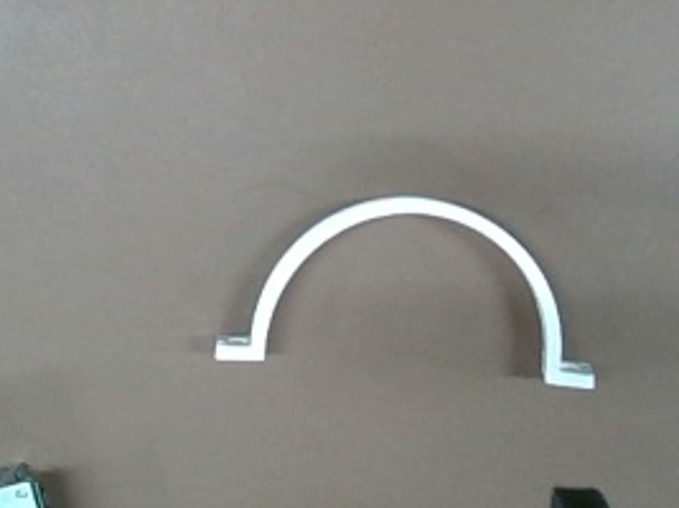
### Between the surface at (573, 34) and the surface at (174, 24), what's the distance, in centimeters?
Roughly 21.2 cm.

### Say the depth of the surface at (367, 140). (Unit: centimeters)
About 52.4 cm.

### Report the point-to-point distance between the surface at (382, 285) and the surface at (47, 257). (Unit: centimeters)
My estimate is 18.1 cm.

### Give me the depth of the surface at (382, 285). (Unit: centimeters)
Estimated at 53.6 cm.

### What is the direct line distance between the surface at (263, 250) and the surface at (631, 415), in centimeters?
22.1 cm or so.

### What's the distance from my viewpoint to the surface at (174, 24), in centimeters?
51.2 cm from the camera.

